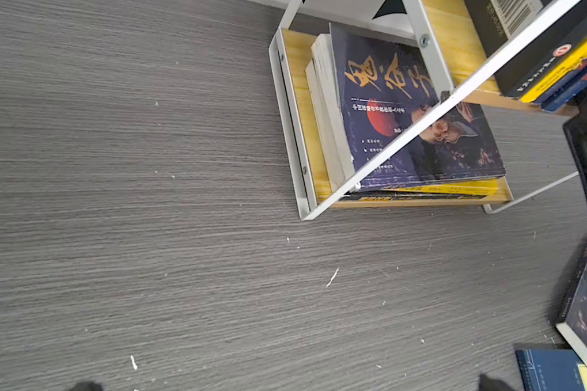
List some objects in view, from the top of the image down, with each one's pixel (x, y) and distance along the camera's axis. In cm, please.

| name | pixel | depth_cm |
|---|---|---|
| dark blue book | [384, 87] | 38.4 |
| yellow book | [489, 186] | 42.9 |

